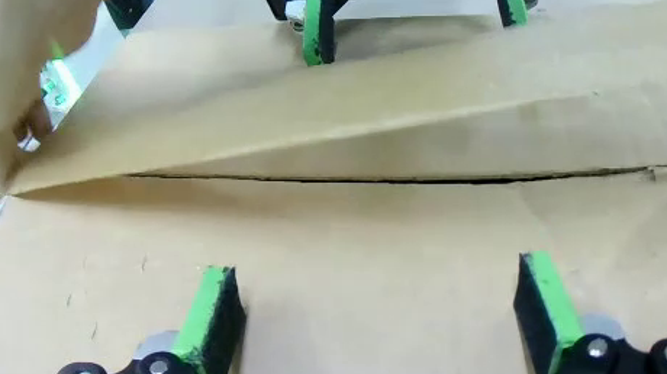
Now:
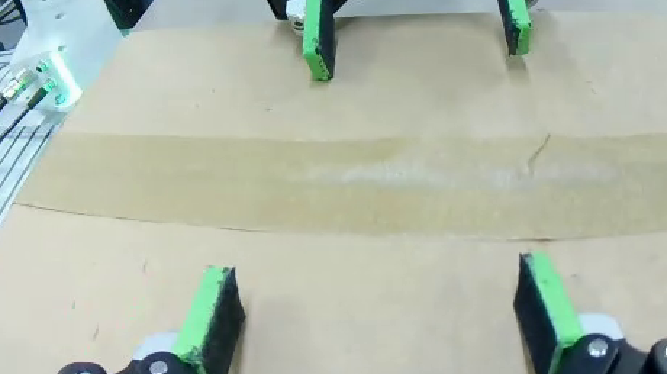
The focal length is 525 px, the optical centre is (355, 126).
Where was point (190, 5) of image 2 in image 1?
[190, 5]
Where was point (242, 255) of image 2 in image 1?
[242, 255]
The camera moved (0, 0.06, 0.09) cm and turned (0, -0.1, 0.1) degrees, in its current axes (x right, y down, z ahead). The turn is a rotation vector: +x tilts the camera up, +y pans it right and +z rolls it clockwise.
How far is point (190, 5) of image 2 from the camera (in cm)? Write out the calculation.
Match in image 1: (190, 5)
Lens distortion: too large to triangulate
Depth: about 56.2 cm
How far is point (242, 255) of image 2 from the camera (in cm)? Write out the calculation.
Match in image 1: (242, 255)
Lens distortion: small
Corrected for the turn = (242, 255) rotated by (0, 0.1, -0.1) degrees = (243, 255)
Disparity in x = 243 - 242 = 1 px, too small to triangulate
Depth: about 16.2 cm
